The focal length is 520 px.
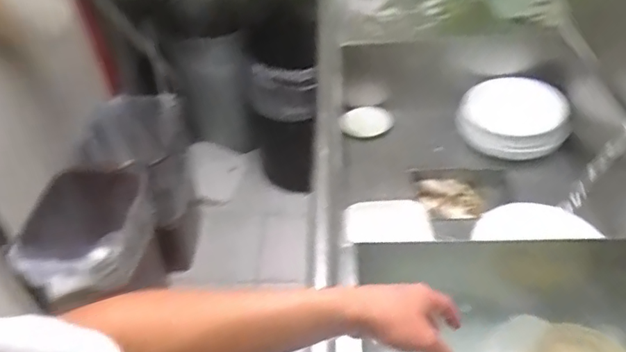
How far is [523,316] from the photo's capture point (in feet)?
2.78

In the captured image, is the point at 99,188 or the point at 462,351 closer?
the point at 462,351

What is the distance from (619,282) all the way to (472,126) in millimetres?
590

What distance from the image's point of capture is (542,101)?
125.3 cm

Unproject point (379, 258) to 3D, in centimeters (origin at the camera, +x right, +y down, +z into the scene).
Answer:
(10.1, 12.5, 79.2)

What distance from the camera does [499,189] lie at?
47.41 inches

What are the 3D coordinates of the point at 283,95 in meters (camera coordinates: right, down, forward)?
(-0.102, -0.280, 1.801)

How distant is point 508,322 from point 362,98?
76.8cm

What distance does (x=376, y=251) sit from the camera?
78.6 cm

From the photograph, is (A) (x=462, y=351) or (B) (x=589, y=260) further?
(A) (x=462, y=351)

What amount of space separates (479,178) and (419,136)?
0.18 meters

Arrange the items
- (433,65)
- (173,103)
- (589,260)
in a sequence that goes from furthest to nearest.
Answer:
(173,103), (433,65), (589,260)

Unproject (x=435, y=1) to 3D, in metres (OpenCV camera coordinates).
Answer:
(0.331, -0.470, 1.400)

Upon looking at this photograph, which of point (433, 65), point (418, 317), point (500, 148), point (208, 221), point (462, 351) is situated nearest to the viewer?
point (418, 317)

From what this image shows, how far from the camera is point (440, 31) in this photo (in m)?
1.36

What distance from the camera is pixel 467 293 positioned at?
0.83 m

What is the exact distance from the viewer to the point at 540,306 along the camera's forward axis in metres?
0.83

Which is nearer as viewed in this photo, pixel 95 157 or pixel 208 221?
pixel 95 157

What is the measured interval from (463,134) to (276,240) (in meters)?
1.03

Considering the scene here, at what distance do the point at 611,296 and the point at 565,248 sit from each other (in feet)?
0.35

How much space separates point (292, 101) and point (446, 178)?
755mm

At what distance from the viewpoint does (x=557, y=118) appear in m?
1.23

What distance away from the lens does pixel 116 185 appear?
146.7 cm
